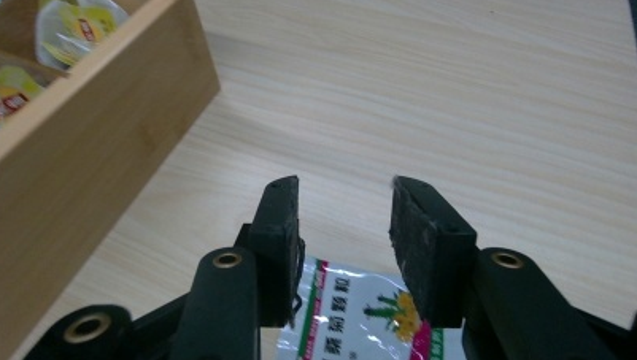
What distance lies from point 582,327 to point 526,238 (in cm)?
15.6

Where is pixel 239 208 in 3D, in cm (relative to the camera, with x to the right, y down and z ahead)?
(-4.6, 1.6, 19.7)

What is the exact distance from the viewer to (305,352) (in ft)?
0.504

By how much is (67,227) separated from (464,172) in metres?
0.217

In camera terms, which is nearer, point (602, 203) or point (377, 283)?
point (377, 283)

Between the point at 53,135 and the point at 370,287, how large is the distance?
0.156 metres

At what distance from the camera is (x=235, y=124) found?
0.231m

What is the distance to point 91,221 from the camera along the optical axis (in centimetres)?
17.4

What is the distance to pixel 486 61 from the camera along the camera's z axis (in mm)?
268

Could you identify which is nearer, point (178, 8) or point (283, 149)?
point (178, 8)

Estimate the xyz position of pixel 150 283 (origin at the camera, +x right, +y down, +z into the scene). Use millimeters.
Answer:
(-86, 53, 174)

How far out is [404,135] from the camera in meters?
0.228

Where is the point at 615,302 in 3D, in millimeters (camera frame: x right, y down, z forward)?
(146, 60, 170)

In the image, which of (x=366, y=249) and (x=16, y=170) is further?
(x=366, y=249)

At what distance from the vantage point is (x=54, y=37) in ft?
0.647

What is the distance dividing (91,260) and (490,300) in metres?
0.192

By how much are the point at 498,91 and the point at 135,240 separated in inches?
10.14

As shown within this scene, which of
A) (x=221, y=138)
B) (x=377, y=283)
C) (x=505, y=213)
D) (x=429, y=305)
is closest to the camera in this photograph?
(x=429, y=305)

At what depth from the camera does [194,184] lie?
0.674 ft

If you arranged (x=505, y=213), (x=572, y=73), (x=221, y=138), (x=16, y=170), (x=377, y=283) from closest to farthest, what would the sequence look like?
(x=16, y=170) → (x=377, y=283) → (x=505, y=213) → (x=221, y=138) → (x=572, y=73)

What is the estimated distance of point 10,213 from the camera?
135 mm

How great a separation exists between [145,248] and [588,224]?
0.245m

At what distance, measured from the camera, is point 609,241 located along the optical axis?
18.7 cm
